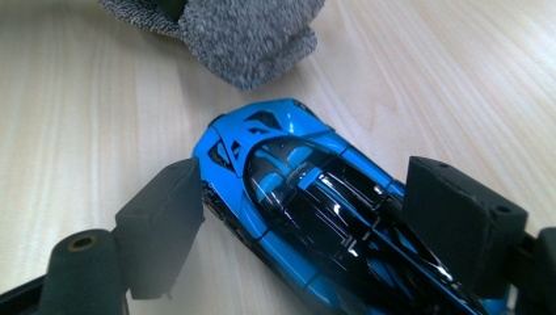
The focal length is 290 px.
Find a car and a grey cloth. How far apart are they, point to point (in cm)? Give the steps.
Car: at (299, 194), depth ≈ 11.6 cm
Grey cloth: at (249, 37), depth ≈ 14.1 cm
Gap in the image plane ≈ 7.8 cm
Depth gap = 14.1 - 11.6 = 2.5 cm
Straight-line distance = sqrt(gap in the image plane^2 + depth gap^2) = sqrt(7.8^2 + 2.5^2) = 8.2 cm
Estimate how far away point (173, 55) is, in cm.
19.7
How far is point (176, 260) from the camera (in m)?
0.074
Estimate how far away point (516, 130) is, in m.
0.166
